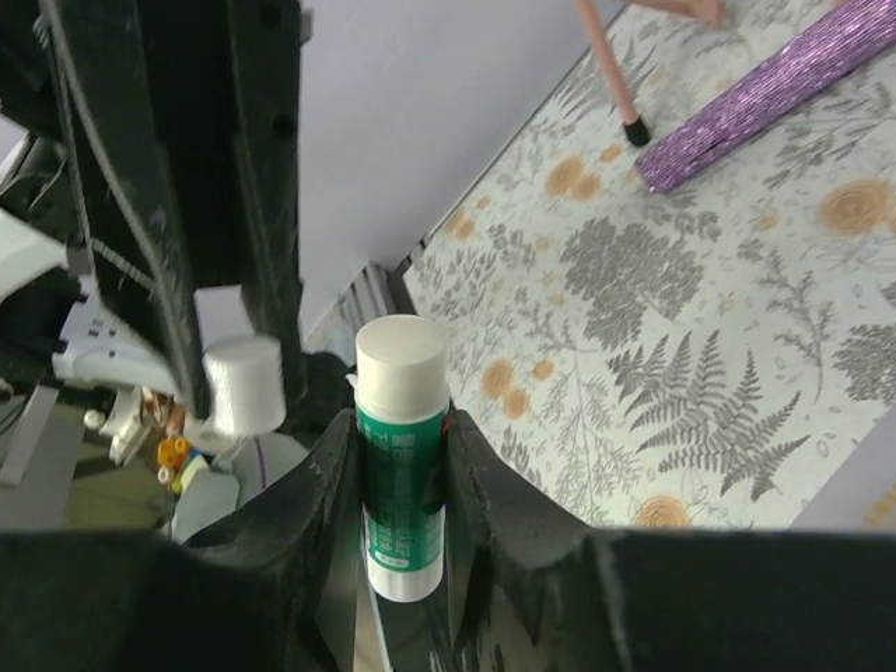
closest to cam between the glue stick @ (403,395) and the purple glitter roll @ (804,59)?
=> Should be the glue stick.
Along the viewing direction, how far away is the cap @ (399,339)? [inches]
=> Approximately 4.6 in.
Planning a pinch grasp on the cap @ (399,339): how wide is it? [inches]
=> It measures about 0.7 in.
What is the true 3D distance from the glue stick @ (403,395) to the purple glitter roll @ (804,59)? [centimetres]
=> Looks like 44.8 cm.
